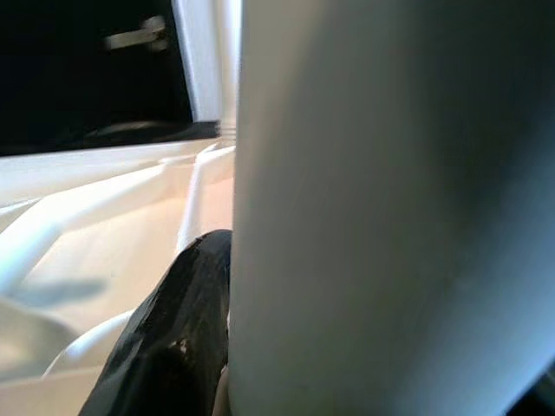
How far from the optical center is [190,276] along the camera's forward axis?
69mm

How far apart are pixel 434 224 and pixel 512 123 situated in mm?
16

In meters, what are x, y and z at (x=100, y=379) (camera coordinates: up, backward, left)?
(-0.030, -0.059, 0.031)

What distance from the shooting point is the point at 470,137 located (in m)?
0.044

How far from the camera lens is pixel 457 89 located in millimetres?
43

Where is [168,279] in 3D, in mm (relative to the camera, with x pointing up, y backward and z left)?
(-15, -70, 22)

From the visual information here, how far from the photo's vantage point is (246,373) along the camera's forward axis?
0.064 meters

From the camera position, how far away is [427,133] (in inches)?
1.81

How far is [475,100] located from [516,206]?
0.59 inches

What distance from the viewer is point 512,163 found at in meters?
0.043

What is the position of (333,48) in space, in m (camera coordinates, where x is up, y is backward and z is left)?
(0.020, -0.045, -0.007)

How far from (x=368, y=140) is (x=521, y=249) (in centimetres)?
2.6

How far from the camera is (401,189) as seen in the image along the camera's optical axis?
5.0cm

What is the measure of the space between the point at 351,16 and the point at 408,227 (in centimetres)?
3.0

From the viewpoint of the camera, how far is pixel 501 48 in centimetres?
4.0

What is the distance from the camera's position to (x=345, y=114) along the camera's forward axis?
4.7cm
